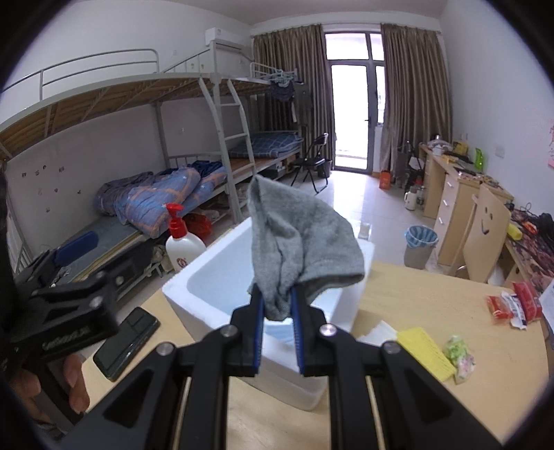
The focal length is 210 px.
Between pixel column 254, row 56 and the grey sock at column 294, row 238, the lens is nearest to the grey sock at column 294, row 238.
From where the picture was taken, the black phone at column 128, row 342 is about 0.27 m away.
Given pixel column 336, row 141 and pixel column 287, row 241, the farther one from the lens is pixel column 336, row 141.
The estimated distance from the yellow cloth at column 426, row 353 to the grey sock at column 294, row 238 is 0.27 m.
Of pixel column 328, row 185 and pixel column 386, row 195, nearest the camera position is pixel column 386, row 195.
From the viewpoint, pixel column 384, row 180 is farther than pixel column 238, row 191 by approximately 0.50 m.
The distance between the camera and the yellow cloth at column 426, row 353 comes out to 0.21 m.
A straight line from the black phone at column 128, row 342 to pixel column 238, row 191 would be 1.96 m long.
